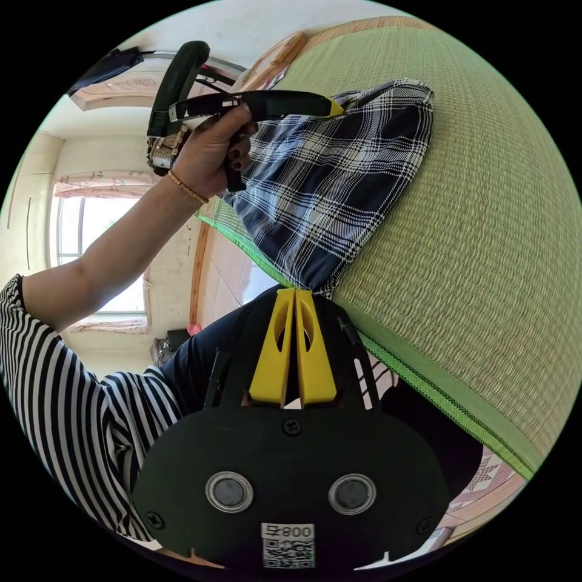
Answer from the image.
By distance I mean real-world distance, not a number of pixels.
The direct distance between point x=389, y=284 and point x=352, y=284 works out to 3.5cm.
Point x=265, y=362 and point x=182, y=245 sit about 307.9cm from each other.
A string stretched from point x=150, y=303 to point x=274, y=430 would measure 354.4cm.
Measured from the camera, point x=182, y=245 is 238.6cm away.
